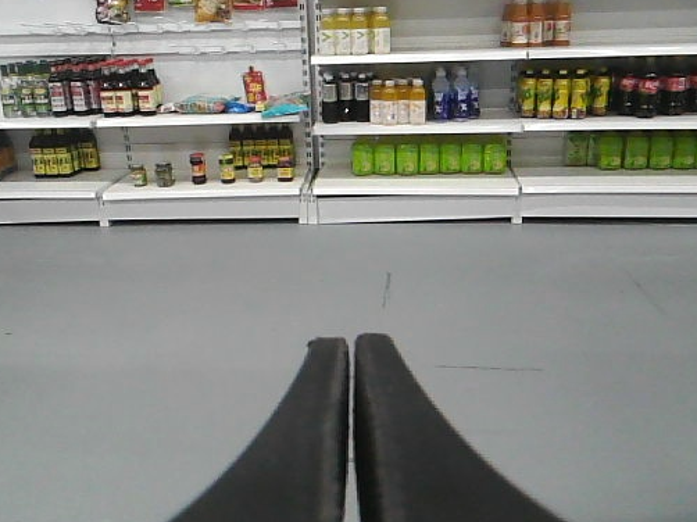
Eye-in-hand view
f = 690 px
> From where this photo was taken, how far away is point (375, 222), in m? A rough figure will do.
2.99 m
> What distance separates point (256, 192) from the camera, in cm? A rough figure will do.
298 cm
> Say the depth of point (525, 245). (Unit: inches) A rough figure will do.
106 in
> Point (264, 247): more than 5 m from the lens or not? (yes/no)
no
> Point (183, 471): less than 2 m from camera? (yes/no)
yes
